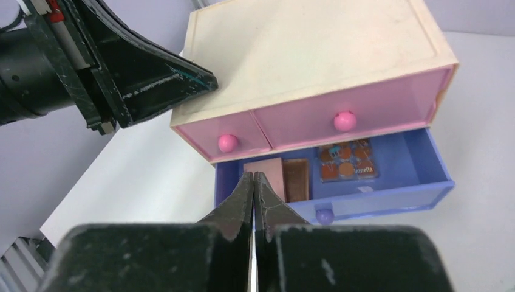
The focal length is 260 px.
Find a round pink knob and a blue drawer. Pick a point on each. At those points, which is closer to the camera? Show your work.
Round pink knob: at (344, 121), depth ≈ 22.8 cm
Blue drawer: at (398, 146), depth ≈ 32.6 cm
Comparison: 22.8 < 32.6
Answer: round pink knob
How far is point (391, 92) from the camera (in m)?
0.210
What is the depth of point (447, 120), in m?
0.397
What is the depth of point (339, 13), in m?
0.238
